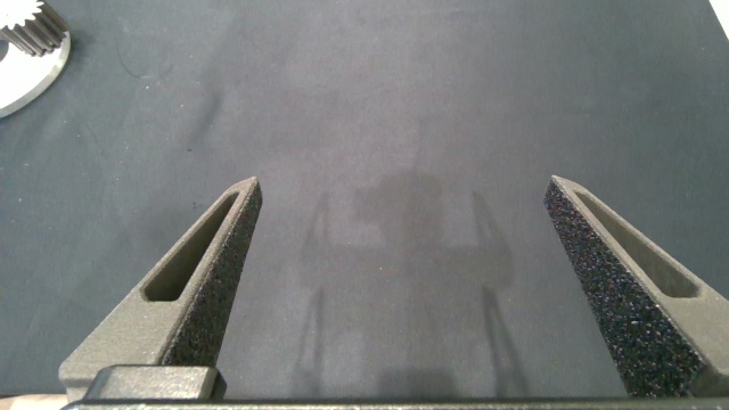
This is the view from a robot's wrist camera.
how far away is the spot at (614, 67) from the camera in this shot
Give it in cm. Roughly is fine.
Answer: 29
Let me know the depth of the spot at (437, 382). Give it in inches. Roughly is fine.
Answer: 8
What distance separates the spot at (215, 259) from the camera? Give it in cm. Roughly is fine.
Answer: 9
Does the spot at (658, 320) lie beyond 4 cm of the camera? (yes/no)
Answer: Yes.
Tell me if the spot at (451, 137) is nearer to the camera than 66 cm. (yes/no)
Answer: Yes.
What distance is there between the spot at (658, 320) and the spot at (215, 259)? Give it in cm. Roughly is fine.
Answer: 10
